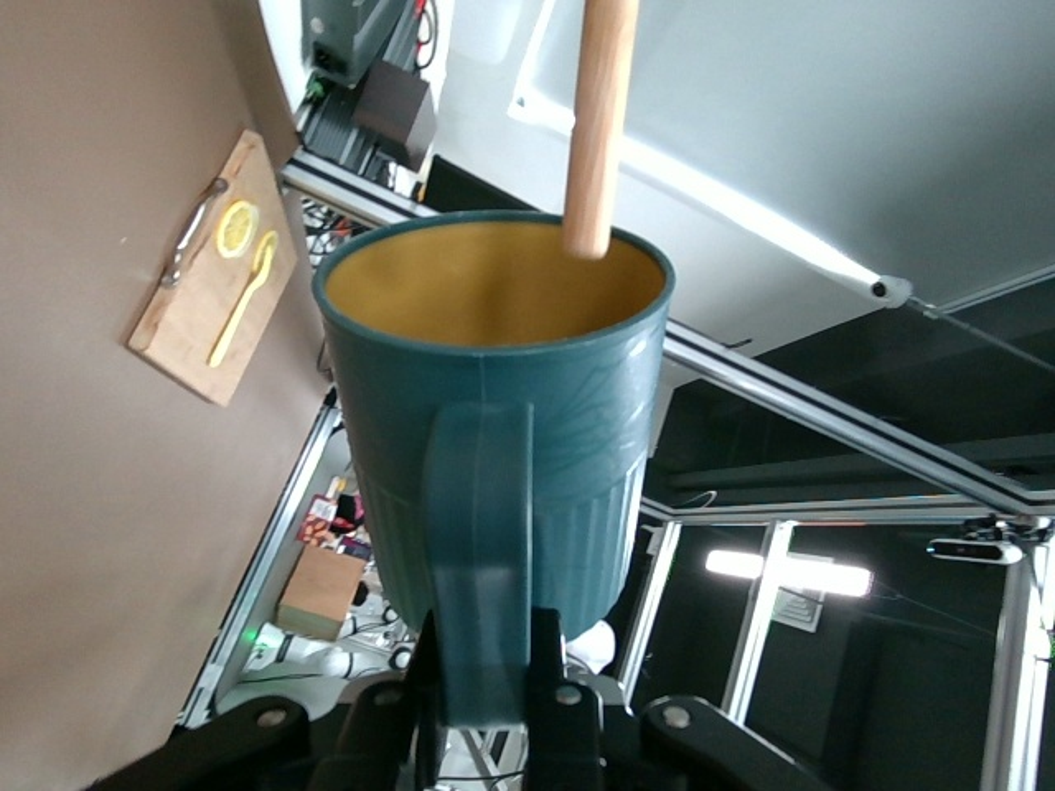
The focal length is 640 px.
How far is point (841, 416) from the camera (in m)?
0.96
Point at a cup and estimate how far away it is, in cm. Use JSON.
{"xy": [497, 358], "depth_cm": 11.2}
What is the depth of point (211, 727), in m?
0.11
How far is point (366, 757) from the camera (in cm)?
9.3
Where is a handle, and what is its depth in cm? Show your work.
Location: (584, 218)
Edges: (575, 125), (622, 130)
Span in the image = √((622 − 575)² + (130 − 125)²) = 47 px
True span ≈ 1.0 cm
Depth = focal length × true span / span in the image = 640 × 1.0 / 47 = 13.6 cm
